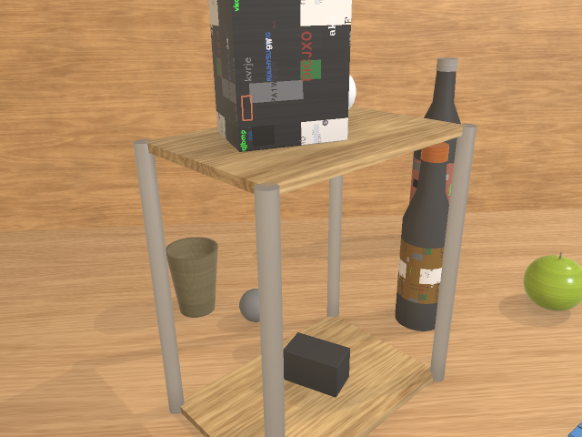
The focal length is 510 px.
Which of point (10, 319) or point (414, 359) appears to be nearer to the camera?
point (414, 359)

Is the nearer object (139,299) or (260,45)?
(260,45)

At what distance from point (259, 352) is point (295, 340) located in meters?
0.075

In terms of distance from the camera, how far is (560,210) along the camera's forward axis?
99.7 cm

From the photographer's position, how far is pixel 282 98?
1.232 feet

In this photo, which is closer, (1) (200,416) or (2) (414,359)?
(1) (200,416)

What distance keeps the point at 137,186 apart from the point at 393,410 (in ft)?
2.239

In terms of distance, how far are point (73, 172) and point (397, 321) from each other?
679mm

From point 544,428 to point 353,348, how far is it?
207 millimetres

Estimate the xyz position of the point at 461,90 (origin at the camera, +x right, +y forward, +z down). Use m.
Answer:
(0.325, 0.973, -0.244)

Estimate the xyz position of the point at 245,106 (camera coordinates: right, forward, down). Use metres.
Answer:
(-0.032, 0.368, -0.080)

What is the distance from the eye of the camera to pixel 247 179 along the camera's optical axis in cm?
32.0

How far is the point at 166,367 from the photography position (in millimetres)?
492

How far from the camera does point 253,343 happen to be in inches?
24.39

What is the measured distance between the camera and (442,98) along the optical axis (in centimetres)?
76.8

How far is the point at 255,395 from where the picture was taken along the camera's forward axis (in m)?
0.526

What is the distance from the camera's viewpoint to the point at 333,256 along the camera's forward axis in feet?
2.041

